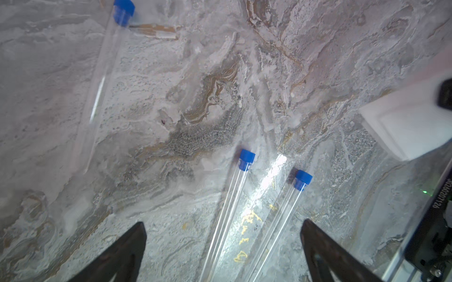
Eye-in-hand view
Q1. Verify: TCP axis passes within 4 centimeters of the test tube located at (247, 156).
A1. yes

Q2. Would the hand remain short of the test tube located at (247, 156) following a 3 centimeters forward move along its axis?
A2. yes

